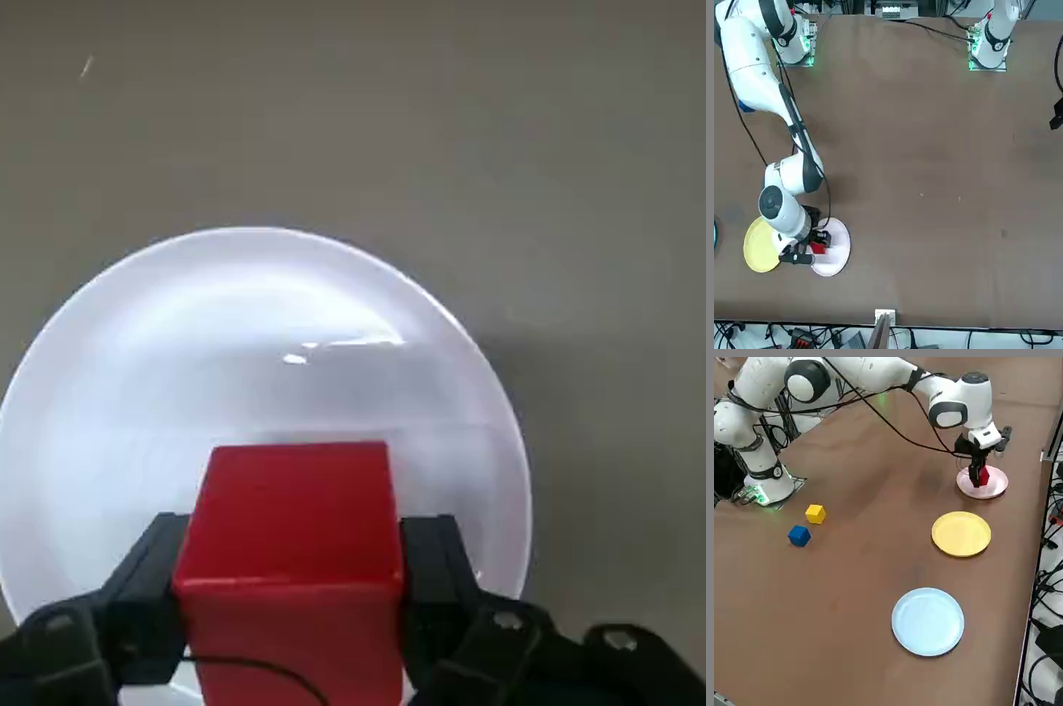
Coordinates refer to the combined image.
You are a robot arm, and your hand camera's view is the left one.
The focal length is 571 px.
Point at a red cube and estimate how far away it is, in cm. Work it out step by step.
Position in the image: (293, 539)
Edges: (174, 573), (405, 573)
Size in the image = 405 - 174 = 231 px
True size ≈ 4.6 cm
Distance = focal length · true size / size in the image = 571 · 4.6 / 231 = 11.4 cm
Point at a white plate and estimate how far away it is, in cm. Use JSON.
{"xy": [161, 369], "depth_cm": 20.3}
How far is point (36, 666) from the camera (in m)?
0.09
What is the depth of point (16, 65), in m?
0.21
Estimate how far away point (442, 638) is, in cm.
10.8
